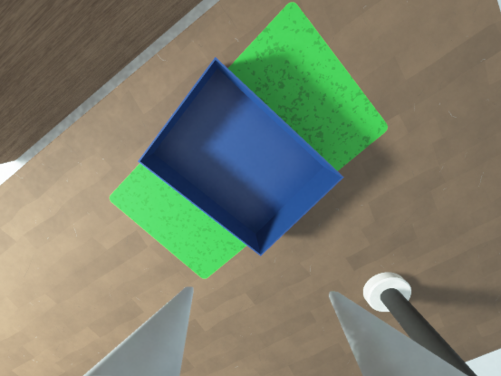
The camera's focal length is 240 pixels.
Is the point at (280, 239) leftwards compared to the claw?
Nope

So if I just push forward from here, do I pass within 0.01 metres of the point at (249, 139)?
Nope

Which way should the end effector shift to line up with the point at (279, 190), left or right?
Right

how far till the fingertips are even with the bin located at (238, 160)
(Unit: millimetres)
333 millimetres

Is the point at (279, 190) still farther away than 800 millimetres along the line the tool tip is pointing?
Nope

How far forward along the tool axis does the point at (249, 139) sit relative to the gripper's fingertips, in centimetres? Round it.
33 centimetres

